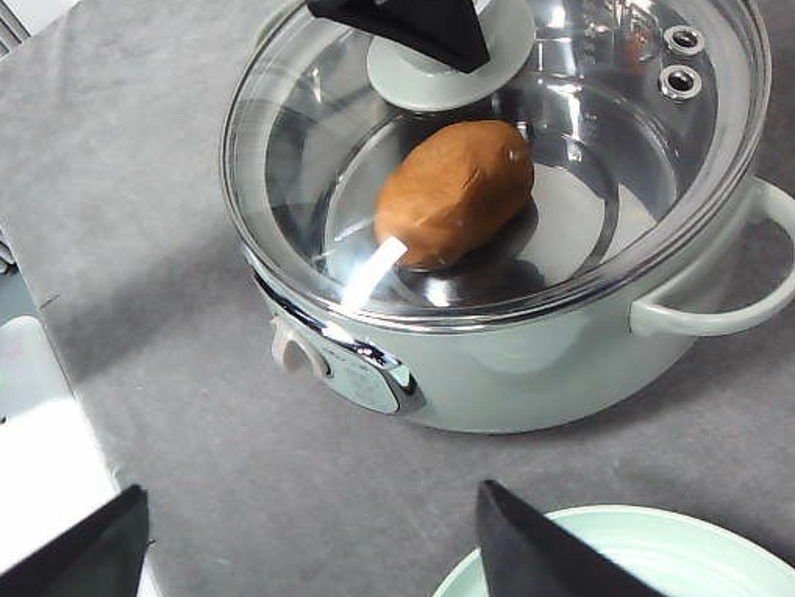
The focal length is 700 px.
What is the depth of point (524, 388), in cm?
31.2
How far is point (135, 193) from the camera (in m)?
0.570
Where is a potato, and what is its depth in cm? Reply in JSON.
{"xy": [456, 193], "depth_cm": 34.4}
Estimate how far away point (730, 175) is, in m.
0.267
